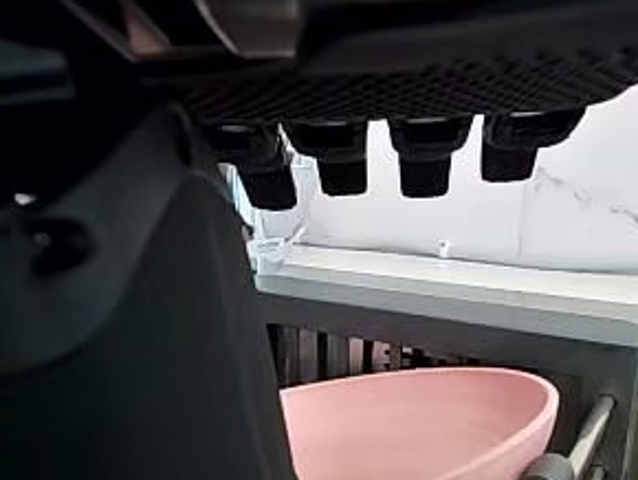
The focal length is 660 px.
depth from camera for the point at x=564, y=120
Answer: 0.104 meters
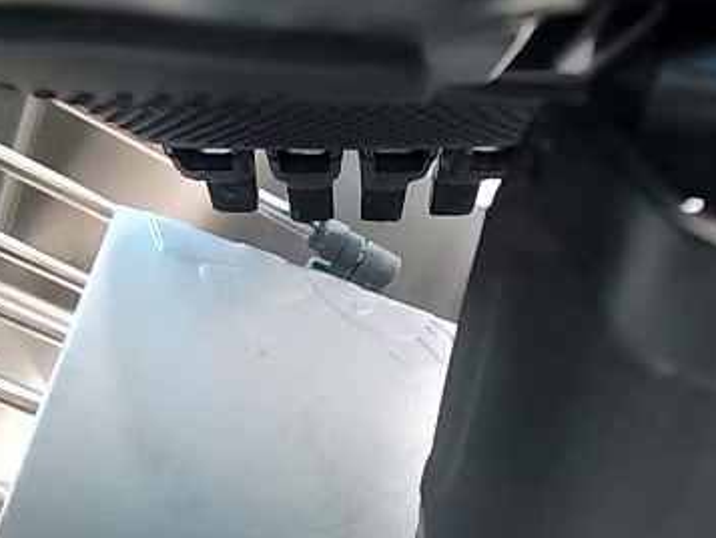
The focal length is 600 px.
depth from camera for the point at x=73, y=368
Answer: 0.098 meters
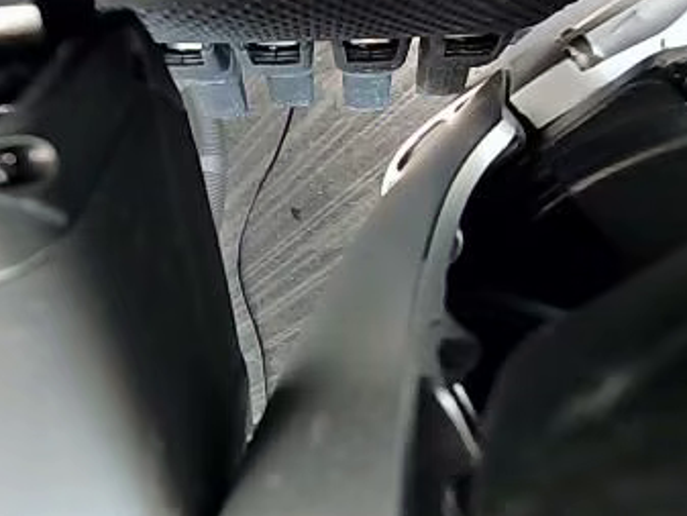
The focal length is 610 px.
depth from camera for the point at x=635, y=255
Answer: 0.135 meters
